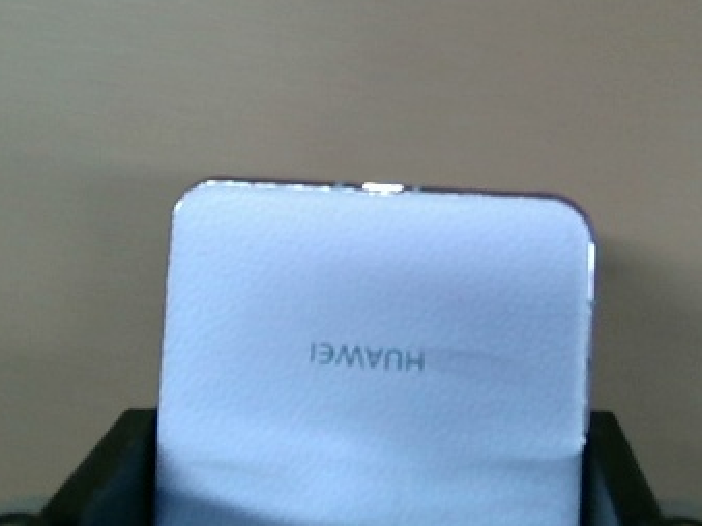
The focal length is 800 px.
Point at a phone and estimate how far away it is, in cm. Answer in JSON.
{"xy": [375, 396], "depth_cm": 13.3}
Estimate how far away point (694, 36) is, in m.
0.204
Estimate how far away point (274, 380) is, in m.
0.135
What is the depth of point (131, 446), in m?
0.137
